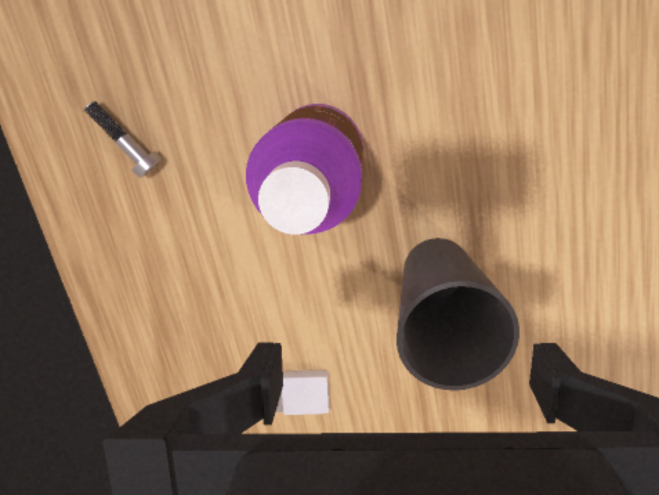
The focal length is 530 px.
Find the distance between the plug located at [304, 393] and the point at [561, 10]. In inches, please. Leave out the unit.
12.6

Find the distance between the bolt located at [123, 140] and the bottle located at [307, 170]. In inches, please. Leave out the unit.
6.8

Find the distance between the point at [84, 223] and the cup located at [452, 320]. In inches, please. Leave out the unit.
10.2

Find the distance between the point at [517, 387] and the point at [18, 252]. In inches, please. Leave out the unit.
47.4

